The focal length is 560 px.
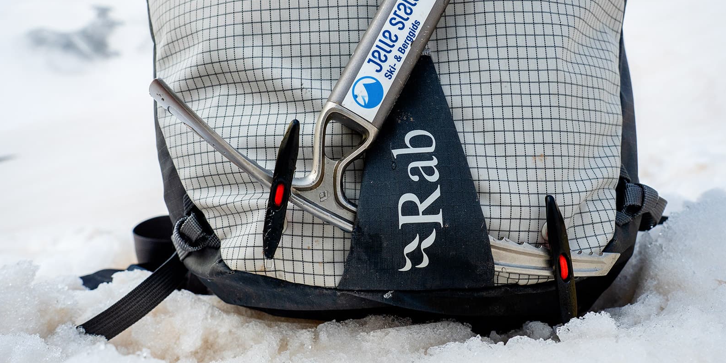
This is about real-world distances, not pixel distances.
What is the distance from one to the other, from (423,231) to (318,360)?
12 cm

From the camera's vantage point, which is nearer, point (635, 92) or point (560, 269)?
point (560, 269)

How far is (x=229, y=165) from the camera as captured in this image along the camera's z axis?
427 millimetres

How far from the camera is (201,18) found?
0.44 m

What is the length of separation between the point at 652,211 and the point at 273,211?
32 cm

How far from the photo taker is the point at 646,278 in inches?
19.3

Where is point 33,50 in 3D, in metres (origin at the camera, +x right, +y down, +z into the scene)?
(-0.52, -0.21, 0.88)

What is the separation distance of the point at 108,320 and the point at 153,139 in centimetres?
54

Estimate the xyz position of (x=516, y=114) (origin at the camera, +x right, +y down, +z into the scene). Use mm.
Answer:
(113, -50, 414)

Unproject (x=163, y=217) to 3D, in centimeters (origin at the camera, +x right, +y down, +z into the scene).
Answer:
(-24, 4, 68)

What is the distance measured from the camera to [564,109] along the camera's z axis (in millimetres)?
421

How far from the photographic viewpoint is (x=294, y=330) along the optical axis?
458 millimetres

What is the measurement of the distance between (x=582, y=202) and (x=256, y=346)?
0.27m

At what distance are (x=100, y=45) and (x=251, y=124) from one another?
66 centimetres

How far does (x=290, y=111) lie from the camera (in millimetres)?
426

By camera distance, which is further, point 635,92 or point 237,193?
point 635,92

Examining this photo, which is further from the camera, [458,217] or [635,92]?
[635,92]

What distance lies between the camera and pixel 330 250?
406mm

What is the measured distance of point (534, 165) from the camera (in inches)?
16.2

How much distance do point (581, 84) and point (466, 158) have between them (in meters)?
0.11

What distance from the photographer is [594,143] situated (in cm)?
44
